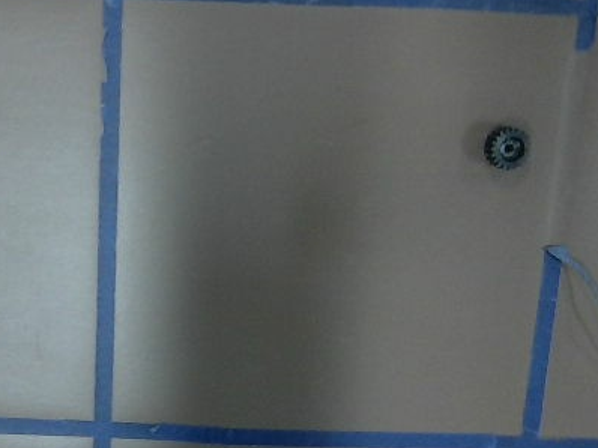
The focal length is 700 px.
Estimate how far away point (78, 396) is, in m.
0.38
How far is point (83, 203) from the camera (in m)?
0.36
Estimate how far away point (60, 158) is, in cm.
35.4
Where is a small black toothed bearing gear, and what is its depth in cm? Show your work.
Location: (505, 143)
Edges: (484, 148), (528, 148)
Size in the image = 528 − 484 = 44 px
Real size ≈ 2.2 cm
Depth = focal length × real size ÷ size in the image = 700 × 2.2 ÷ 44 = 35.0 cm
